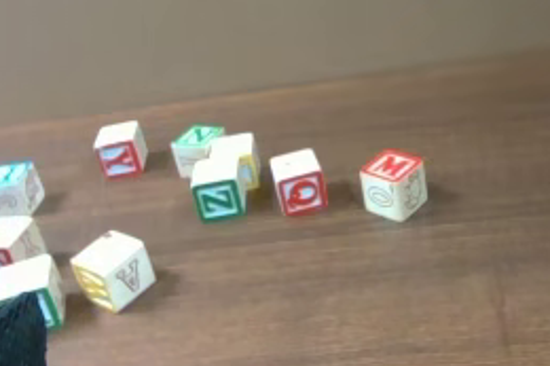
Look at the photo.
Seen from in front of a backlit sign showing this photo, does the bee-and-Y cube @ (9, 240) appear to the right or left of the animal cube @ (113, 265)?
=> left
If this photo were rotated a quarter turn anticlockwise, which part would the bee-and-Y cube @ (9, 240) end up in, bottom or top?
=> bottom
